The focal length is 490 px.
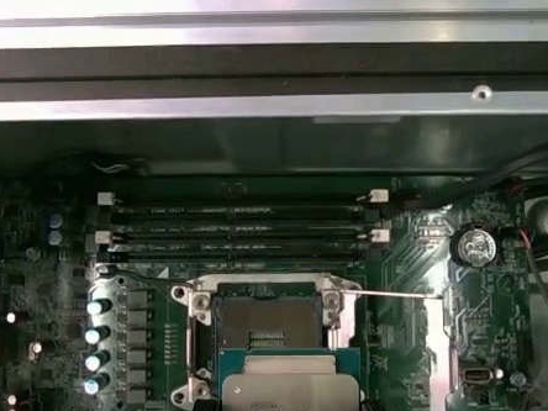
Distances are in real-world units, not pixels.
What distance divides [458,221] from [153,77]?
0.654 feet

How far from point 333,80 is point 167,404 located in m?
0.205

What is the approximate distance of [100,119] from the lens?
0.122m

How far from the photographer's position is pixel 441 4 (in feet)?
0.983

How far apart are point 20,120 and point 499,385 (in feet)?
0.845

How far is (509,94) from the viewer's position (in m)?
0.121

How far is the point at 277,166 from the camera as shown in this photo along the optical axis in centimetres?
24.9

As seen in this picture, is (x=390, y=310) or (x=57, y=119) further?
(x=390, y=310)

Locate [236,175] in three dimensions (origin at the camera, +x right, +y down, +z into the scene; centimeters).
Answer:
(-2.1, -1.6, 26.8)

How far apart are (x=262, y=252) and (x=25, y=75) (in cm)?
16.3

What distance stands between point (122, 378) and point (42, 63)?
0.187 metres

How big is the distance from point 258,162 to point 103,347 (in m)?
0.131

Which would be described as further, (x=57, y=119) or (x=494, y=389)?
(x=494, y=389)

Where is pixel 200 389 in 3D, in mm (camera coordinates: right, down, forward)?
(-38, 96, 253)

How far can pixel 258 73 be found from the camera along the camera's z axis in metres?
0.122

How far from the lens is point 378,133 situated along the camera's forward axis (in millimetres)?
187

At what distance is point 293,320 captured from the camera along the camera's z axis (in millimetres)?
258

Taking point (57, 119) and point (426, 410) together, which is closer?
point (57, 119)

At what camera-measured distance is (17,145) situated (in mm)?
201

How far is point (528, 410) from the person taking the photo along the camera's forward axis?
251 mm

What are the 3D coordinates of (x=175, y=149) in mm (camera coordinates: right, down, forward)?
(-44, -25, 217)
